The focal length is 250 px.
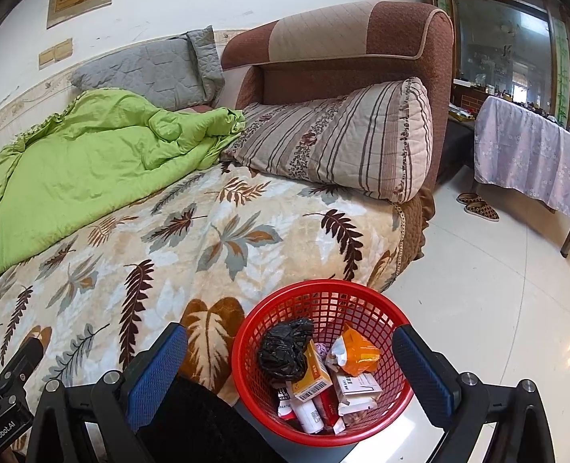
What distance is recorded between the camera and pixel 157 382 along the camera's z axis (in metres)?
0.072

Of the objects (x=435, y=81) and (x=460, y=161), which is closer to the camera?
(x=435, y=81)

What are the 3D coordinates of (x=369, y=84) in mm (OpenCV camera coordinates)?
(235, -425, 581)

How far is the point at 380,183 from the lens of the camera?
1.451ft

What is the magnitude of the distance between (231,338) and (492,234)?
4.782ft

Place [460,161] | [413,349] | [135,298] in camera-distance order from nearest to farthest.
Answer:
1. [413,349]
2. [135,298]
3. [460,161]

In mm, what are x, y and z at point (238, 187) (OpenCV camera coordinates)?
(-109, -104, 570)

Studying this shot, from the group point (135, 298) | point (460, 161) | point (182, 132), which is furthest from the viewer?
point (460, 161)

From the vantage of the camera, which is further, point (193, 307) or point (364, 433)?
point (193, 307)

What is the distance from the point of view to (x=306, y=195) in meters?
0.523

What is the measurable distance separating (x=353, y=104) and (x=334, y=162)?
0.196m

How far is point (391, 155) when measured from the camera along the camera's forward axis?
1.404ft

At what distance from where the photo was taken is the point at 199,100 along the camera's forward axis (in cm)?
92.0

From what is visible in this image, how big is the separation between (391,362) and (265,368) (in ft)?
0.531

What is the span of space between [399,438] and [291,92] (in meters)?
1.134

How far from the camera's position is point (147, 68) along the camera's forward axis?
715 mm

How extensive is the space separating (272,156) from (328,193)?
21.0cm

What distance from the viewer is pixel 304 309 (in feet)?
1.080

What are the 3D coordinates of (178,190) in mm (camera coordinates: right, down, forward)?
(-294, -118, 637)

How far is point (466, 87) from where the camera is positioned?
1.848 metres

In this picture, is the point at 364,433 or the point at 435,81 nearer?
the point at 364,433

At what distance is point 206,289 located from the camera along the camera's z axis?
32.8 cm

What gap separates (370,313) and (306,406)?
0.154 metres
